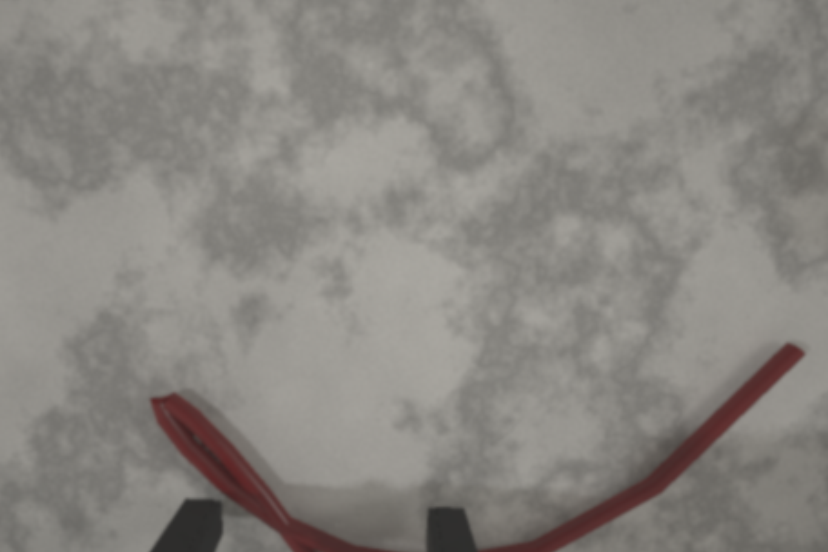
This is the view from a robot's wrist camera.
**From the wrist camera's point of view, how high or low is pixel column 318, row 48 relative to the gripper's aim?**
Offset is 4.0 inches up.

**Which way and how far, horizontally and vertically, to line the fingers up with pixel column 409, row 436?**
0.8 inches to the right and 0.6 inches up.

**fingertips to pixel column 409, row 436, forward component along the tool axis only?**
Close to 0.4 inches.

